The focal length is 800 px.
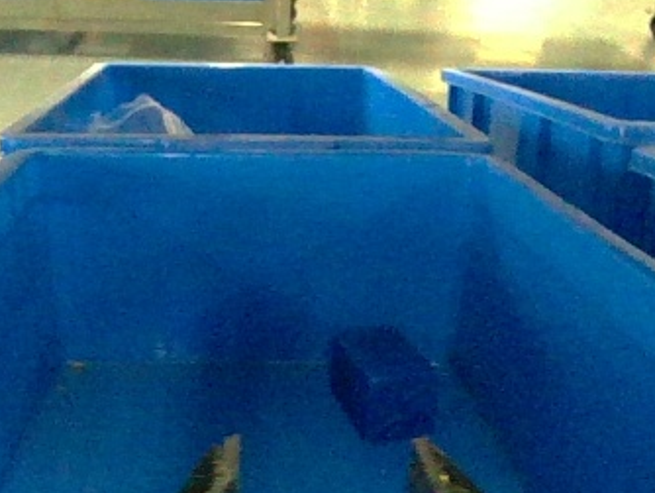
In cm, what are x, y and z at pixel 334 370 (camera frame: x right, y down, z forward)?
(0.4, 8.2, 52.2)

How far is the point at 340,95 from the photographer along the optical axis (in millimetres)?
993

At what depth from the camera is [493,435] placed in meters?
0.49

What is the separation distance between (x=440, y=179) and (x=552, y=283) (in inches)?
5.72

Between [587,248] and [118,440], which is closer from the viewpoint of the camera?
[587,248]

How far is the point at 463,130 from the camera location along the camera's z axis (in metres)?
0.62

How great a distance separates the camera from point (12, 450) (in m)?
0.43

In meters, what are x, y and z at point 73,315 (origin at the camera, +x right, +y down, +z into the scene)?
(-0.179, 0.048, 0.543)

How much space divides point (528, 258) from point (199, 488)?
0.39m

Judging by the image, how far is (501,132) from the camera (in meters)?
0.84

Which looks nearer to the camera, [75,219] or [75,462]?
[75,462]

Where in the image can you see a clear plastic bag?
[124, 114]

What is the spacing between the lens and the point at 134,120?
0.77 metres

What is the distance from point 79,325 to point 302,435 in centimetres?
18.1

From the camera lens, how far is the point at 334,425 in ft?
1.65

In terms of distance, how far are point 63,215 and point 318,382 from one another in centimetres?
20.8

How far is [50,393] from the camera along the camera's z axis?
0.51 m
